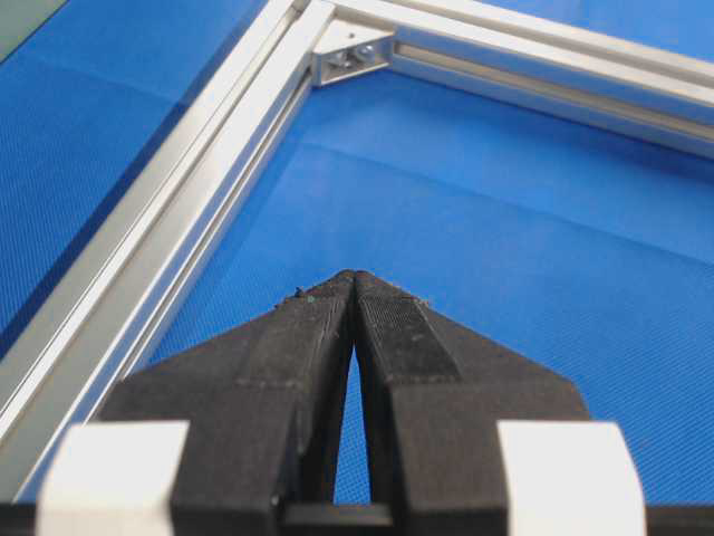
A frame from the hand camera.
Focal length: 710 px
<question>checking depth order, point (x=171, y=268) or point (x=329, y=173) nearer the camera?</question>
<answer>Point (x=171, y=268)</answer>
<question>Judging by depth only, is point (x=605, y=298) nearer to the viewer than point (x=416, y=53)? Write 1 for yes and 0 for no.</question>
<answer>1</answer>
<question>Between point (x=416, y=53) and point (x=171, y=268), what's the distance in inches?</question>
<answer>6.5 in</answer>
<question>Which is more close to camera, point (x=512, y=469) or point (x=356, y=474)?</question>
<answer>Point (x=512, y=469)</answer>
